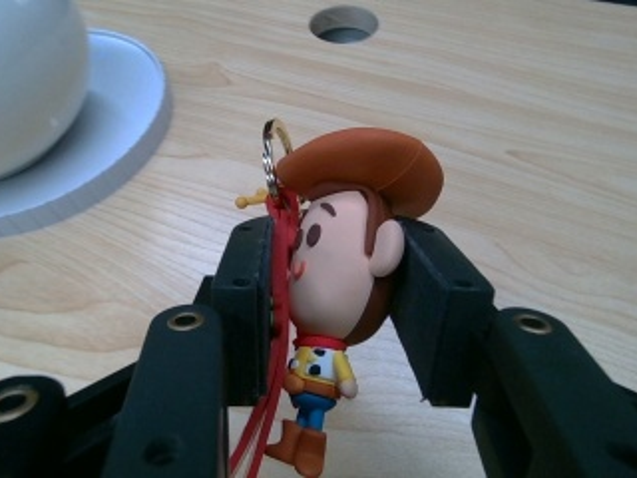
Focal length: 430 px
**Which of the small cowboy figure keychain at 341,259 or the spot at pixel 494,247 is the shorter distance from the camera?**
The small cowboy figure keychain at 341,259

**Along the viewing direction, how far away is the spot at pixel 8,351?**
18.0 cm

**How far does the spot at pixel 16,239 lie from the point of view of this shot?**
21.3 cm

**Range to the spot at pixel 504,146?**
24.0 cm

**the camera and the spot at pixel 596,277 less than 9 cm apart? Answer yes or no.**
No

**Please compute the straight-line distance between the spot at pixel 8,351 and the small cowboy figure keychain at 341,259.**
17.2 cm

